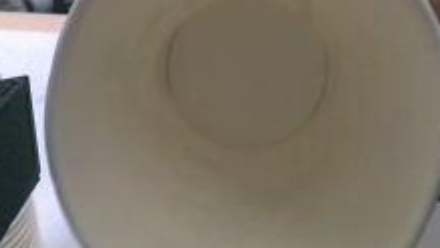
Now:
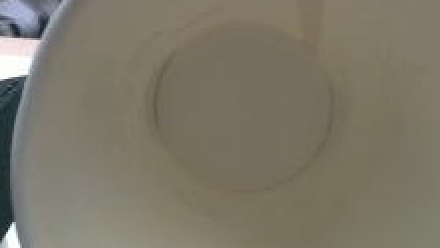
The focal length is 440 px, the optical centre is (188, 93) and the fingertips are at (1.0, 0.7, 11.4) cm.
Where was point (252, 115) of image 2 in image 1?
[259, 76]
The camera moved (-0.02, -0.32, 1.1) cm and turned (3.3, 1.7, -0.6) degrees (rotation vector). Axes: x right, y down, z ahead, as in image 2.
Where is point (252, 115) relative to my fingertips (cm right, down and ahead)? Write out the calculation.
In image 1: (259, 76)
Lens distortion: small
Corrected for the turn = (259, 76) rotated by (-3.3, -1.7, 0.6) degrees = (246, 102)
Shift in y = 102 - 115 = -13 px
Pixels from centre = 102 - 93 = 9 px
Depth = (focal length * move down - pixels from centre * move ahead) / shift = (440 * (-0.32) - 9 * 1.1) / (-13) = (-140.8 - 9.9) / (-13) = -150.7 / (-13) = 11.6 cm
Right of the camera = (x - centre x) * depth / focal length = (252 - 188) * 11.6 / 440 = 1.7 cm
Down from the camera = (y - centre y) * depth / focal length = (115 - 93) * 11.6 / 440 = 0.6 cm
From the fingertips = (right, down, depth) - fingertips = (1.7, 0.6, 11.6) - (1.0, 0.7, 11.4) = (0.7, -0.1, 0.2) cm
If I closed now, would that point be between the fingertips? yes
